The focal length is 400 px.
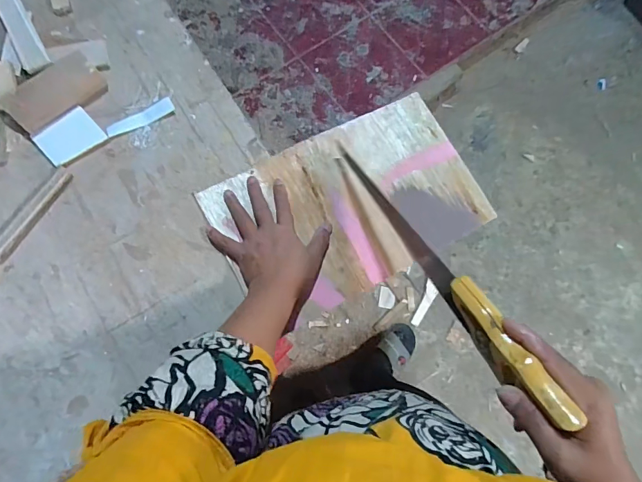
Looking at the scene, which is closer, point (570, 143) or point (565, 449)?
point (565, 449)

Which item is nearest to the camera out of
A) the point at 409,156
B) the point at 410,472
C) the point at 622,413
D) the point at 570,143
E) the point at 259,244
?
the point at 410,472

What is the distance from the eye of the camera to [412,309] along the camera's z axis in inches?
47.66

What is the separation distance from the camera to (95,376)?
18.71 inches

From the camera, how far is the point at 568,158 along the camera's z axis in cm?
137.7

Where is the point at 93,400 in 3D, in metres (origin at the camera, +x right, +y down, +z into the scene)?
(-0.261, 0.183, 0.466)

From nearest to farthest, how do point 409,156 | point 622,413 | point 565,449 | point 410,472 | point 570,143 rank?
point 410,472 → point 565,449 → point 409,156 → point 622,413 → point 570,143

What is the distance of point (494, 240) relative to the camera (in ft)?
4.212

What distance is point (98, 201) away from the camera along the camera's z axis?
0.533 metres

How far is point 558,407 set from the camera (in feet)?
0.951

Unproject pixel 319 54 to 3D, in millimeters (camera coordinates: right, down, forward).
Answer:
(-3, -594, 1281)

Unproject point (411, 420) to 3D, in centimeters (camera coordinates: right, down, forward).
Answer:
(7.5, 14.8, 33.2)

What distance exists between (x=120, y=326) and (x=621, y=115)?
1703mm

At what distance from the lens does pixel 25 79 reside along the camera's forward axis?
0.541 m

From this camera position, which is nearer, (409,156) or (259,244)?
(259,244)

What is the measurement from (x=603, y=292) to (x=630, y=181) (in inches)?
15.91

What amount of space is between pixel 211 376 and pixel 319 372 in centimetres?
93.9

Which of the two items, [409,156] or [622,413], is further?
[622,413]

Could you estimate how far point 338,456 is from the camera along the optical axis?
0.764 ft

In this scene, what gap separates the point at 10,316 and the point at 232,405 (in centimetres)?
34.3

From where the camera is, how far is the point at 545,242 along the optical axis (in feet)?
4.242

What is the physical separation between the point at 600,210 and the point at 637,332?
0.406 m

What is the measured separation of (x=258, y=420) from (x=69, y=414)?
0.860ft
